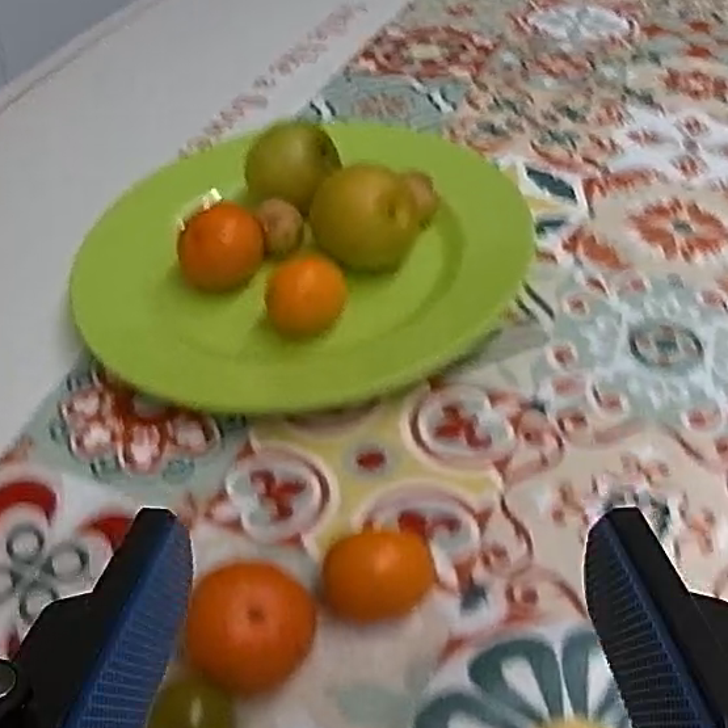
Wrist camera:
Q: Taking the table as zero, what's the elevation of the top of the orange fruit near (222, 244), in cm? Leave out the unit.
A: 4.0
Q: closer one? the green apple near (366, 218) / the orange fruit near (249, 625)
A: orange fruit
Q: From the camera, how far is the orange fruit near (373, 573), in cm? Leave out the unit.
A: 23.3
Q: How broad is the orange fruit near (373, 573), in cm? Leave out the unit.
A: 3.4
